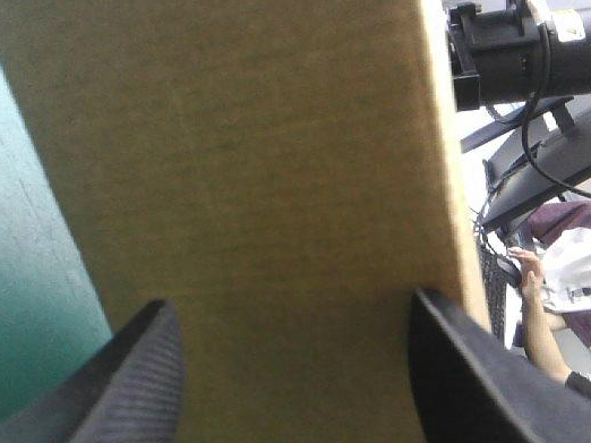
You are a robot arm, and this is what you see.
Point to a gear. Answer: I can't spot any gear.
